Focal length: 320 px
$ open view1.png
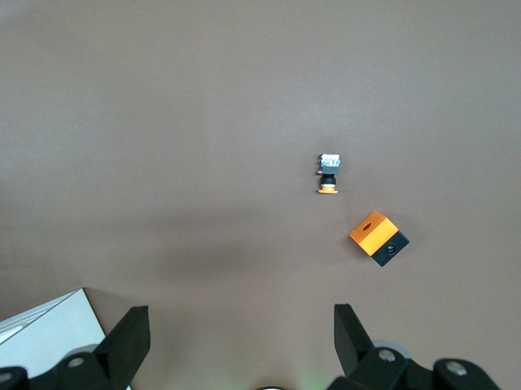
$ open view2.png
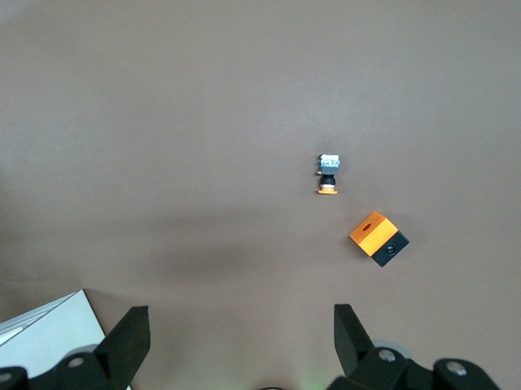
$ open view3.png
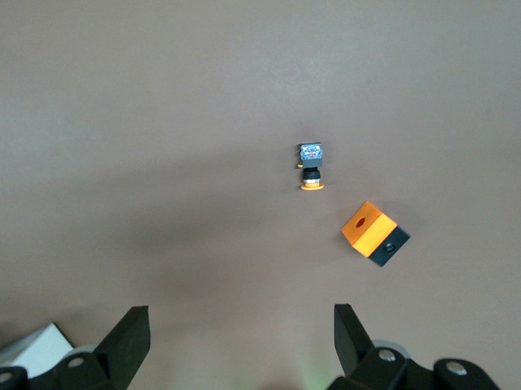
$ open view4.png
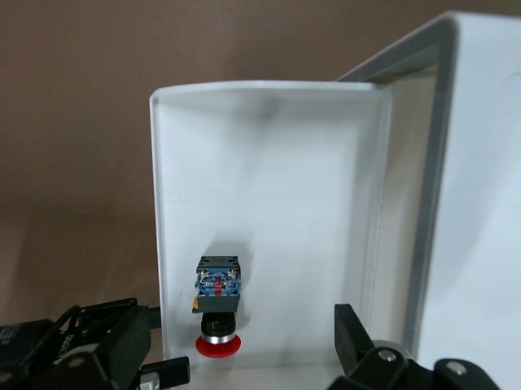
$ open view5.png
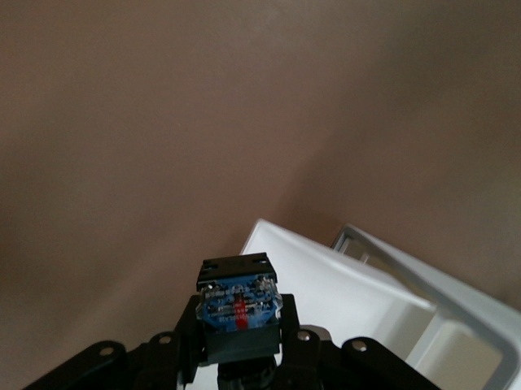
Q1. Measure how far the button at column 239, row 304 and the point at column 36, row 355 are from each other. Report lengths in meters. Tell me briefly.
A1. Approximately 0.487 m.

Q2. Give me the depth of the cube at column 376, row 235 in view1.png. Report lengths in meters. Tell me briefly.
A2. That's 0.576 m.

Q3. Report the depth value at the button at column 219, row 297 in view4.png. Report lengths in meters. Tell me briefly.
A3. It's 0.256 m away.

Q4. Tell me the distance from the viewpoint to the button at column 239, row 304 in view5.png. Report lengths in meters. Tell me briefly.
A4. 0.134 m from the camera.

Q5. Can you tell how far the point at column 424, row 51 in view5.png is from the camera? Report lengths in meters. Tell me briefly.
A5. Maybe 0.426 m.

